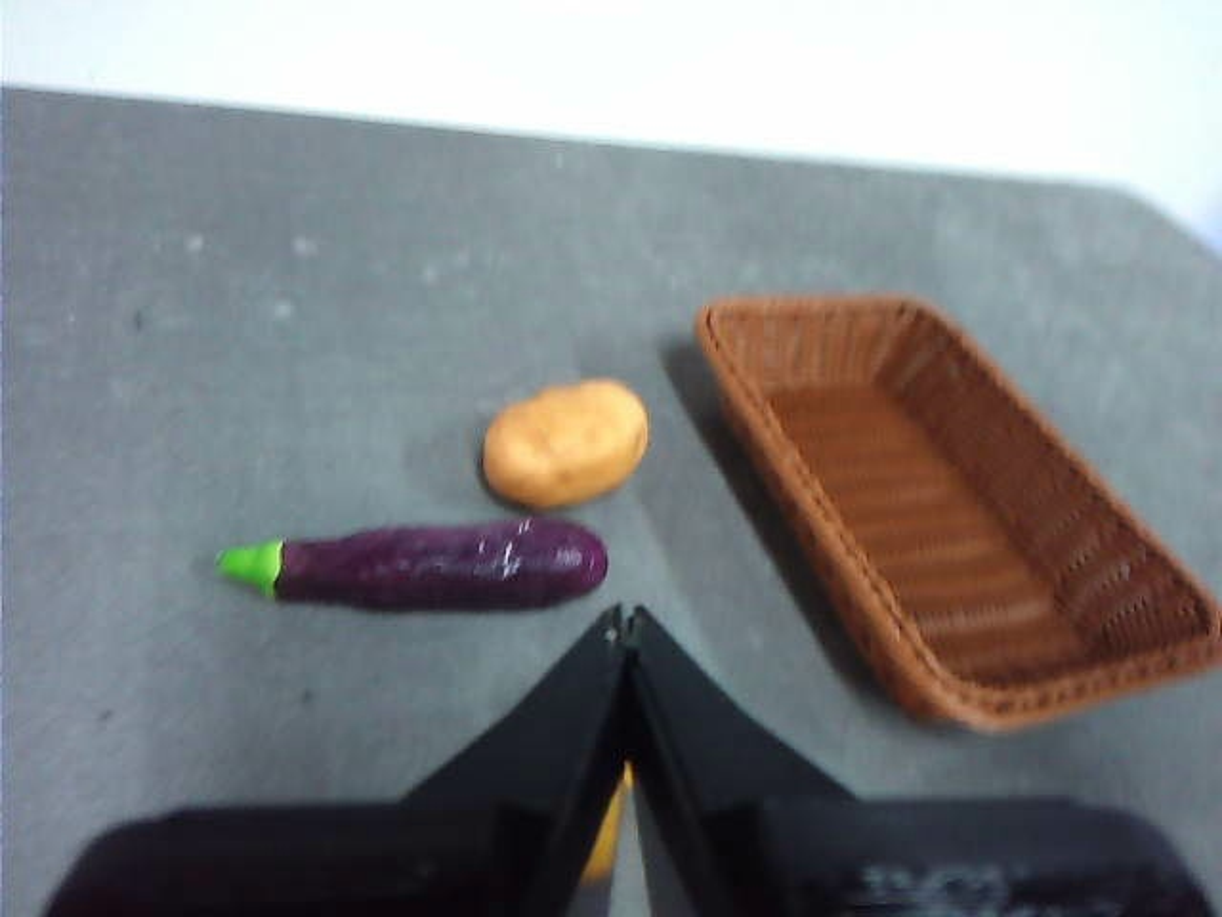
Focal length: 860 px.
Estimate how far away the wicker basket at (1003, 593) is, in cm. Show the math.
Real size: about 29.4 cm
Opposite edges: (730, 301), (1102, 700)
Size in the image = sqrt((1102 - 730)^2 + (700 - 301)^2) = 546 px
Distance from the camera = focal length * real size / size in the image = 860 * 29.4 / 546 = 46.3 cm
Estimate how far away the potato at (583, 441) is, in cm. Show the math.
Real size: about 8.6 cm
Opposite edges: (484, 461), (645, 429)
Size in the image = sqrt((645 - 484)^2 + (461 - 429)^2) = 164 px
Distance from the camera = focal length * real size / size in the image = 860 * 8.6 / 164 = 45.1 cm
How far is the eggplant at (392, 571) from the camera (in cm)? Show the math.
Real size: about 15.8 cm
Opposite edges: (246, 582), (606, 557)
Size in the image = sqrt((606 - 246)^2 + (582 - 557)^2) = 361 px
Distance from the camera = focal length * real size / size in the image = 860 * 15.8 / 361 = 37.6 cm
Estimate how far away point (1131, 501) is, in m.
0.603
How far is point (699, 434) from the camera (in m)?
0.541
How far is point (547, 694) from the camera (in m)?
0.100
